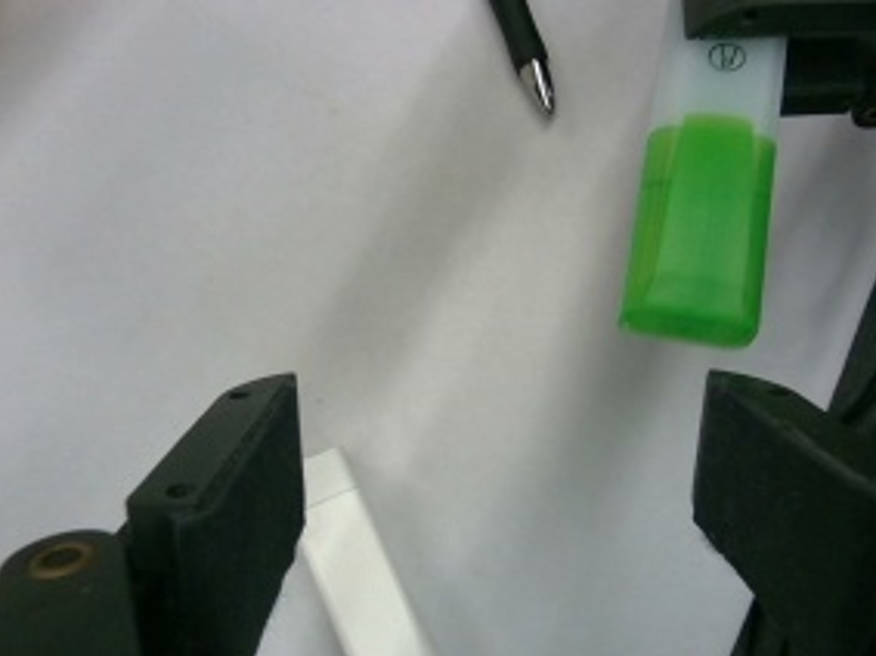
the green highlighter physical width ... 25 millimetres.
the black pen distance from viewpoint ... 216 millimetres.
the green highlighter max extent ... 64 millimetres.
